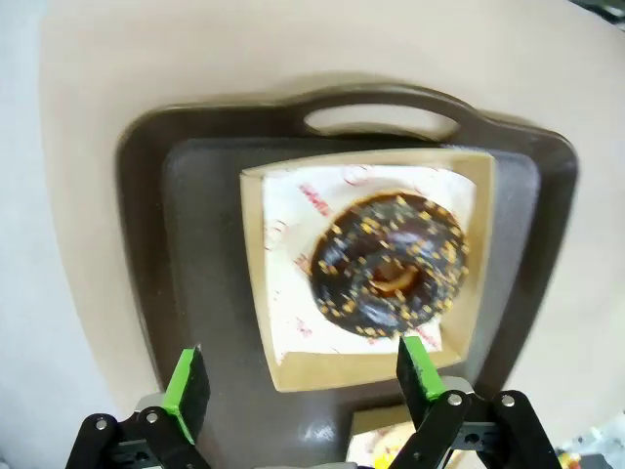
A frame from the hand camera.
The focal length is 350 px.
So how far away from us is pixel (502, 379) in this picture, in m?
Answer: The depth is 0.264 m.
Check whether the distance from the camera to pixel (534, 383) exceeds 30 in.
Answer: no
